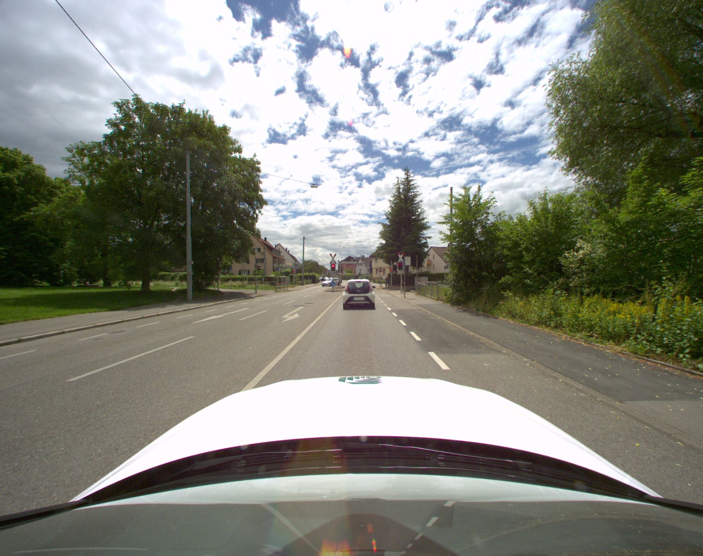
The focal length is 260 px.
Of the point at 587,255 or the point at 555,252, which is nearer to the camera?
the point at 587,255

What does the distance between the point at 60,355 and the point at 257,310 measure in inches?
301

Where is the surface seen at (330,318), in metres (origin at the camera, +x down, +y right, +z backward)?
(1.59, -1.01, -10.17)

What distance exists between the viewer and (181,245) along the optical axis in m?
19.0

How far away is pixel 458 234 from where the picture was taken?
1229cm

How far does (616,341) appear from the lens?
5.19m

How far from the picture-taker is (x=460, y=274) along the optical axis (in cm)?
1344

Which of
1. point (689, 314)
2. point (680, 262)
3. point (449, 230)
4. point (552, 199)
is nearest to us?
point (689, 314)

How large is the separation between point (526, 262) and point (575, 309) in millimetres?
3744

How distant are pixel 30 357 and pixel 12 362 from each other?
47cm

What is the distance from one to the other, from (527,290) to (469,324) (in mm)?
3142

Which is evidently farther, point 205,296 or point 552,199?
point 205,296

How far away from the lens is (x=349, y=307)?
13.6m

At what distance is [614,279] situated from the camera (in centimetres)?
672

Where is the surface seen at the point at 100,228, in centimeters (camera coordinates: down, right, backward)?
(-308, -1653, -1700)

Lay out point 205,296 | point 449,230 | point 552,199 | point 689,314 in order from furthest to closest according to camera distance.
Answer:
point 205,296
point 449,230
point 552,199
point 689,314

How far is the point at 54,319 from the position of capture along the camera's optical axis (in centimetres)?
1028

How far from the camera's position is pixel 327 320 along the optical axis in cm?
929

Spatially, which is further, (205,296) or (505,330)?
(205,296)

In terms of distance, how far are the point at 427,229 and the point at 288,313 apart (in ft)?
106

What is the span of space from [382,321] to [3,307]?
17763 mm

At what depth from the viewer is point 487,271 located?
12.8 m

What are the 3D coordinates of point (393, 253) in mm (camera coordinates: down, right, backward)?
(-3199, 5332, -37701)
